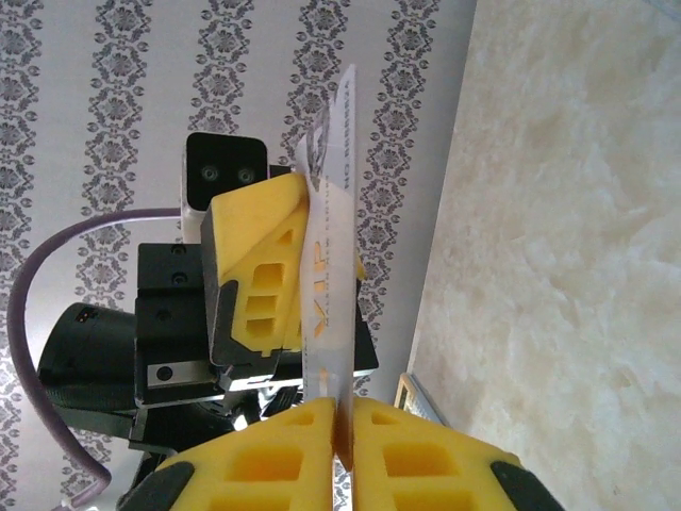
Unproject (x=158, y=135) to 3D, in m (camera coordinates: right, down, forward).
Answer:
(-0.262, -0.178, 0.598)

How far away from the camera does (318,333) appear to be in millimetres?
109

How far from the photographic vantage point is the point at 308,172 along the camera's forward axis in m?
0.122

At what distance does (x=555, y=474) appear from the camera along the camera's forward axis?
0.305 meters

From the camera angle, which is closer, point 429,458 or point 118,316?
point 429,458

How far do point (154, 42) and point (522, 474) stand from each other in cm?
67.9

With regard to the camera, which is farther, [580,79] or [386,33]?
[386,33]

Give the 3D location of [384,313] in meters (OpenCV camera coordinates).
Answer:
(0.072, 0.088, 0.692)

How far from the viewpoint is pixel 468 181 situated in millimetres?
518

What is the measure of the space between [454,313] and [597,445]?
0.244m

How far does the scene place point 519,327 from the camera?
37.4 centimetres

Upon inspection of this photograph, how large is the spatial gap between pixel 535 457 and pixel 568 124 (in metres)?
0.272

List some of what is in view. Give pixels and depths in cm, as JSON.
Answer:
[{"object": "silver-white credit card", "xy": [330, 245], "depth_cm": 10.0}]

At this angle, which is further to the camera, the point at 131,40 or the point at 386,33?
the point at 386,33

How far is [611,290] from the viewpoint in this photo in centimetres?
27.9

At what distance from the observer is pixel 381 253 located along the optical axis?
67.5cm

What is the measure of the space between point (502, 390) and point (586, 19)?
32.5 cm

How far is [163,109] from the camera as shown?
59.3 centimetres
